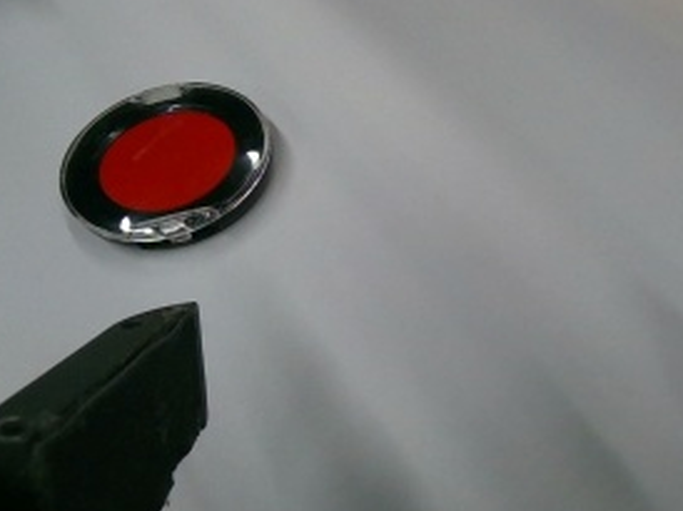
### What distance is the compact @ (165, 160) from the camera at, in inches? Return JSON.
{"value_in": 6.3}

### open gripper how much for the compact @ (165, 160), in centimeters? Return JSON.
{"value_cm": 6.1}

